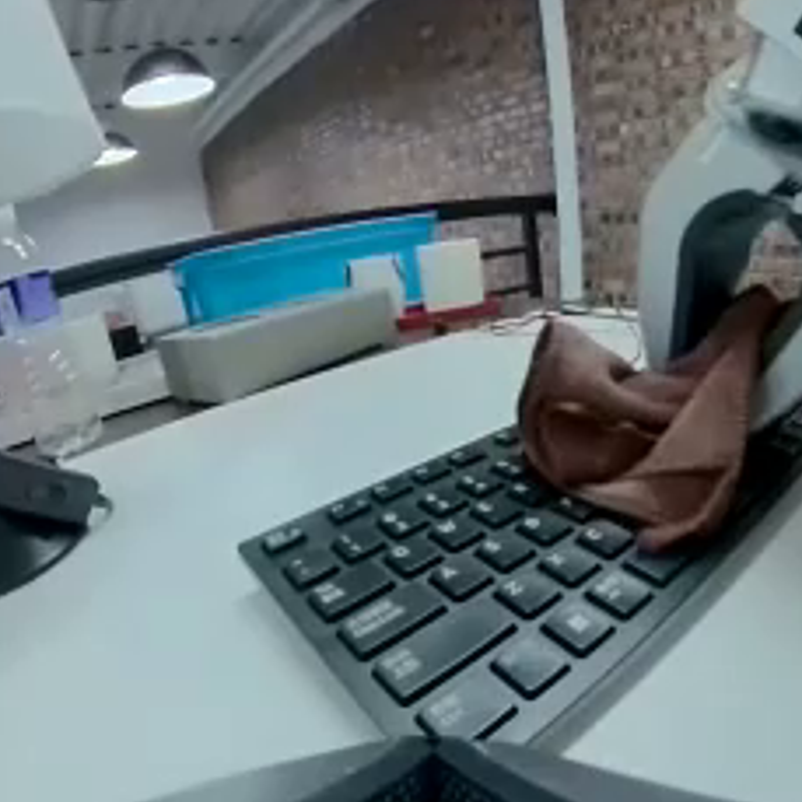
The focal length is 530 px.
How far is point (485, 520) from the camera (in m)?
0.187
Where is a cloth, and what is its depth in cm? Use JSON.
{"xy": [656, 411], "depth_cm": 18.1}
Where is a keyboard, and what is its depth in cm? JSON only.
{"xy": [432, 569], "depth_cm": 16.9}
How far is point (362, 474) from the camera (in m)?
0.283
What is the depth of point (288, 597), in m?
0.164
